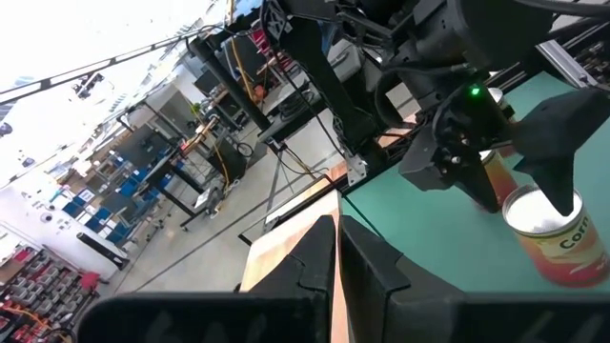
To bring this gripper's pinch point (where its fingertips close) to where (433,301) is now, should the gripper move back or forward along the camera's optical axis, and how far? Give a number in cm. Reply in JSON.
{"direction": "back", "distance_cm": 6.8}

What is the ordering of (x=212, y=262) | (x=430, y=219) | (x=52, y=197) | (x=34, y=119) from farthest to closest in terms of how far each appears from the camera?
1. (x=52, y=197)
2. (x=34, y=119)
3. (x=212, y=262)
4. (x=430, y=219)

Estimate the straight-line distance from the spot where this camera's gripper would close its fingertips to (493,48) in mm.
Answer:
177

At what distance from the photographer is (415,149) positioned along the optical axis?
0.29m

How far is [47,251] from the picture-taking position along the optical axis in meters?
4.84

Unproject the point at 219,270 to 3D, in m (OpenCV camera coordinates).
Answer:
(-0.840, 0.913, 2.936)

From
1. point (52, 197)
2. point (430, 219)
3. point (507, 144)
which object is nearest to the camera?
point (507, 144)

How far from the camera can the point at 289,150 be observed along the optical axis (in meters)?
1.39

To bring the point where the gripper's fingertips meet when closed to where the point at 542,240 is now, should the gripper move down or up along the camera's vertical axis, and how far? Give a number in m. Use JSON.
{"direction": "down", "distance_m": 0.045}

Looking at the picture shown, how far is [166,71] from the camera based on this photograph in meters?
4.68

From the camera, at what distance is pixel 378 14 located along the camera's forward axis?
274 millimetres

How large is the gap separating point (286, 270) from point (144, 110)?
214.39 inches

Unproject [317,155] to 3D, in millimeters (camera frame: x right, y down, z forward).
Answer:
(101, -187, 3117)

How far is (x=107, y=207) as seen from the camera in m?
5.07

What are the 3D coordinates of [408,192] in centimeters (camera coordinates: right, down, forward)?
(20.0, 3.7, 61.3)

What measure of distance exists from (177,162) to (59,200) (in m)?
2.17

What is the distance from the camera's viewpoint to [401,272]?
0.213ft

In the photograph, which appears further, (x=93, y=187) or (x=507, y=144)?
(x=93, y=187)

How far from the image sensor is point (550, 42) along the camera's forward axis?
53.1 cm

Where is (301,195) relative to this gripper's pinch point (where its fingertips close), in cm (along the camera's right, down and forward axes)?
(-2.8, 4.3, 78.1)

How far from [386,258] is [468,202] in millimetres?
490

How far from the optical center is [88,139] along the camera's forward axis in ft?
15.55

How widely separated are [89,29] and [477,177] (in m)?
4.53

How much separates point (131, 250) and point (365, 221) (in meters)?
5.81

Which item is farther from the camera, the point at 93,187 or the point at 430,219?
the point at 93,187

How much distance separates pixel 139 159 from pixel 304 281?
4.62 m

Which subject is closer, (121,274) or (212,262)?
(212,262)
